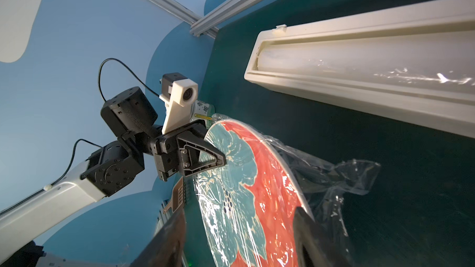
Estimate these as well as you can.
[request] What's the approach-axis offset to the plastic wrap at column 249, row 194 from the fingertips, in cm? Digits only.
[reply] 8.5
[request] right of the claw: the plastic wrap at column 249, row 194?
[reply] yes
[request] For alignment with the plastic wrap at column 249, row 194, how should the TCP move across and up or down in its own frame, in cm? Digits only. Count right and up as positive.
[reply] [1.7, -6.8]
